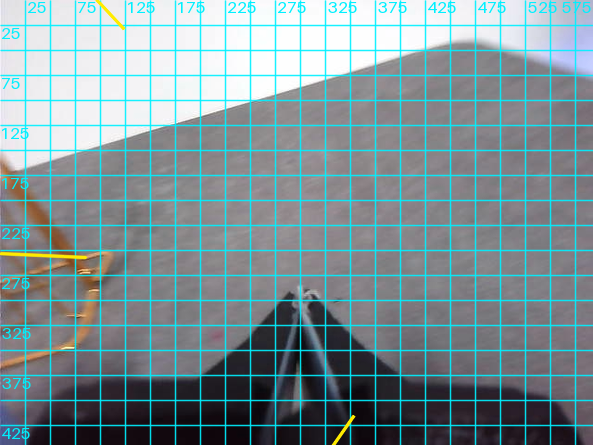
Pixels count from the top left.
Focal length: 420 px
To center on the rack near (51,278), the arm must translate left.
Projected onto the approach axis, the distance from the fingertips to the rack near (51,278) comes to 24.9 cm.
